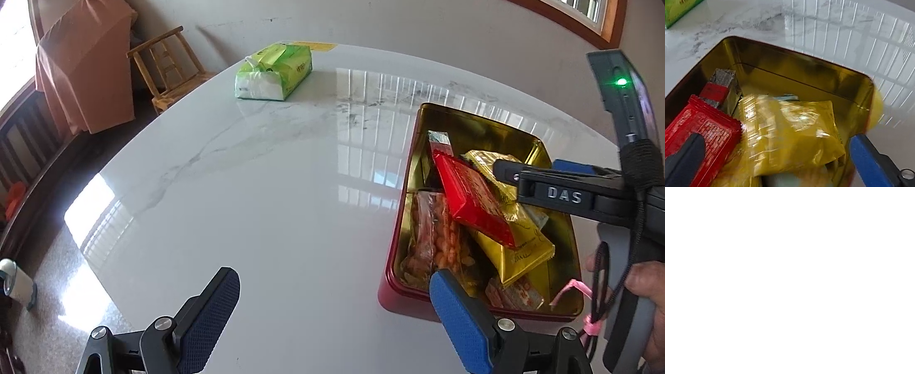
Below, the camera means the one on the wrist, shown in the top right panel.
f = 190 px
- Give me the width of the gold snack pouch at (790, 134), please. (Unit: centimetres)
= 7.9
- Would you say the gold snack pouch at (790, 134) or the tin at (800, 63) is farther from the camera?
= tin
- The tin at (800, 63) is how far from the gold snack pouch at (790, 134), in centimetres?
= 8.5
